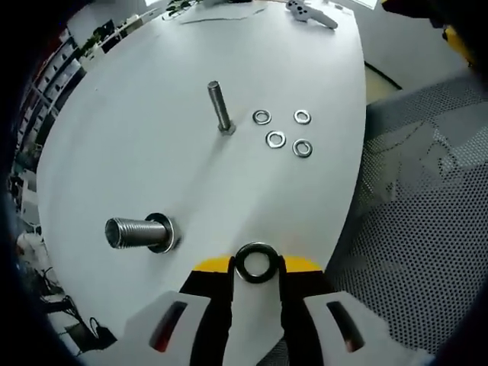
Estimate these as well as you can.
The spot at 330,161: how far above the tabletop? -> It's 0.0 cm up.
